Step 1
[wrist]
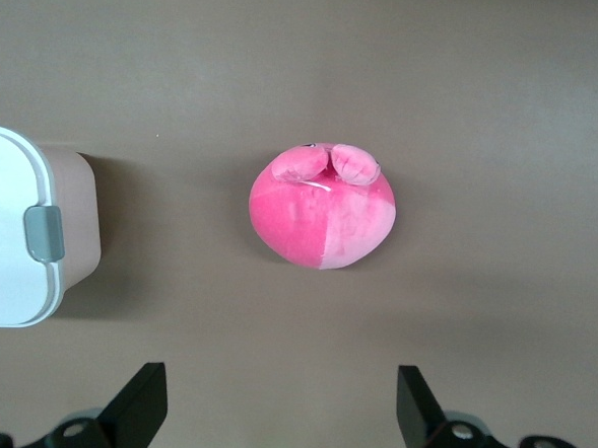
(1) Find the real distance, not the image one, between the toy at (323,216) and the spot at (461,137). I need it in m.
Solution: 0.256 metres
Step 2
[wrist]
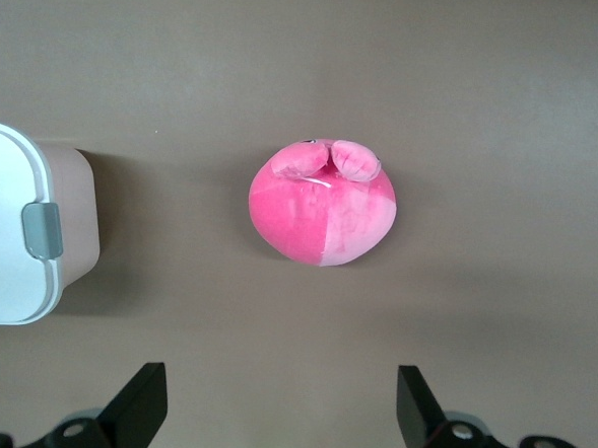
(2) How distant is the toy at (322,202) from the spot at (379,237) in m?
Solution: 0.105 metres
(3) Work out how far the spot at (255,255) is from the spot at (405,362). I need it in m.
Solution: 0.291 metres
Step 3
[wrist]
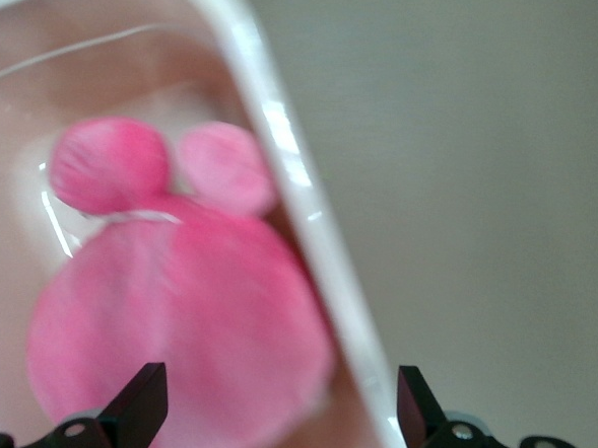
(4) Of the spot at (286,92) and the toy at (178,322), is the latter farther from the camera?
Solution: No
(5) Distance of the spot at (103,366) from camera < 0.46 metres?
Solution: Yes
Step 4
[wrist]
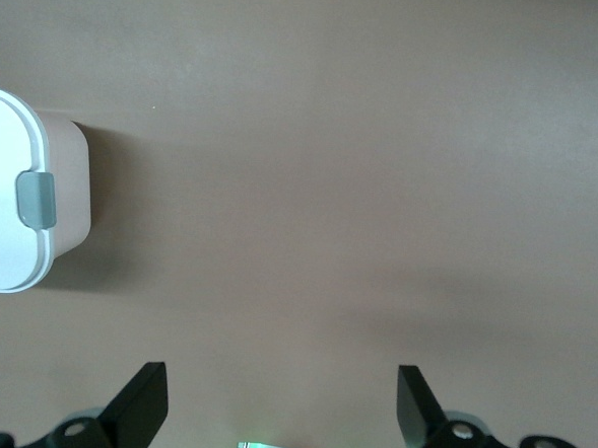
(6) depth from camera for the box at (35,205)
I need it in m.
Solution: 0.446 metres
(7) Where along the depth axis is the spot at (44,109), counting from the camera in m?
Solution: 0.584 metres
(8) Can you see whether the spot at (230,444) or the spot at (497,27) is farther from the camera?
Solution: The spot at (230,444)
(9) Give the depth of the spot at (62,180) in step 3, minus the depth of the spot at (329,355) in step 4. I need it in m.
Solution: -0.419 metres
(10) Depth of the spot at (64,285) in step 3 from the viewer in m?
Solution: 0.213 metres
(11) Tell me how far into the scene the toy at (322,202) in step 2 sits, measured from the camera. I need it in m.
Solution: 0.441 metres
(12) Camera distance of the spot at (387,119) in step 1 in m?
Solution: 0.555 metres
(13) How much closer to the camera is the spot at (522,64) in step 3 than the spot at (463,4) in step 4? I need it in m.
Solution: 0.220 metres
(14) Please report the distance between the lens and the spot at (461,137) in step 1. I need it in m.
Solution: 0.552 metres
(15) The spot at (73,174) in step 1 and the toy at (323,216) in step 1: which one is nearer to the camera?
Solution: The toy at (323,216) in step 1
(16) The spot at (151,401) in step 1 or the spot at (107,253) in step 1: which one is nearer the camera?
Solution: The spot at (151,401) in step 1
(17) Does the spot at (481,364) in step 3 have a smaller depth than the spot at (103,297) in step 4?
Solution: Yes
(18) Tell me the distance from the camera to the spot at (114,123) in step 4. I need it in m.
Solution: 0.584 metres
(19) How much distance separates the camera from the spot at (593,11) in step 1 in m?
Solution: 0.513 metres
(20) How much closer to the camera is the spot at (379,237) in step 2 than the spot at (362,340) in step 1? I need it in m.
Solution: 0.115 metres
